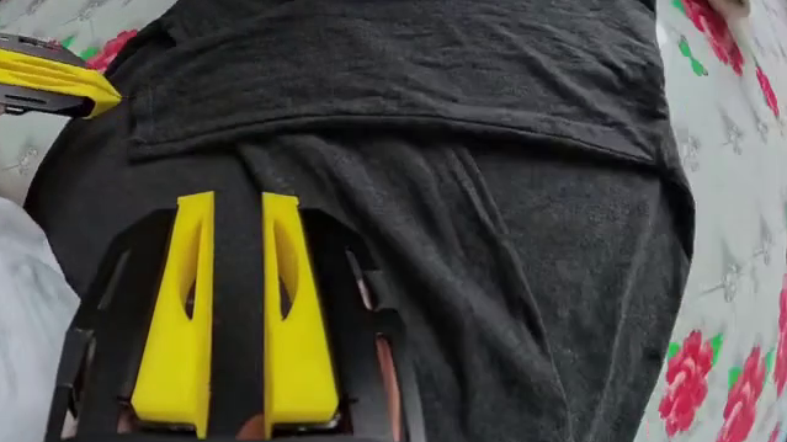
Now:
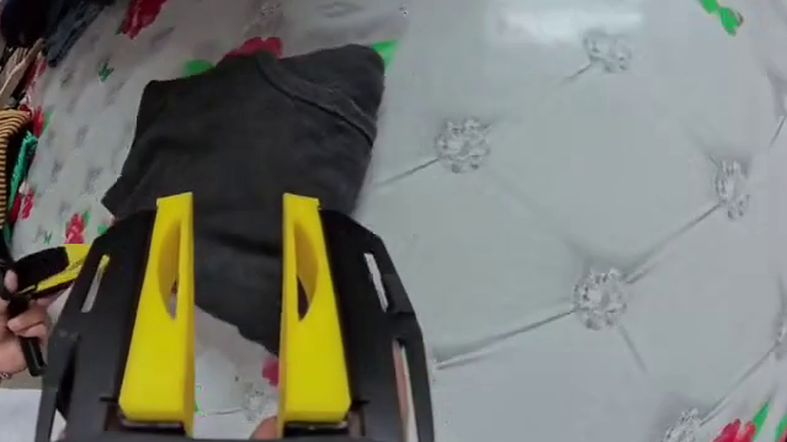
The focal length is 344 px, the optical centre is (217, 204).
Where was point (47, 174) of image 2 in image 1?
[22, 6]
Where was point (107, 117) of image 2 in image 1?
out of view
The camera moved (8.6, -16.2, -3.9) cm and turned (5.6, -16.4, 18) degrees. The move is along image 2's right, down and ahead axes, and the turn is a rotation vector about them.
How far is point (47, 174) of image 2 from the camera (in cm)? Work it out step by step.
In image 1: (22, 6)
Lens distortion: too large to triangulate
Depth by eye ≈ 78.4 cm
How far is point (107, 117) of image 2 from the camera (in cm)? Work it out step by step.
In image 1: out of view, so can't triangulate
Depth by eye ≈ 59.3 cm
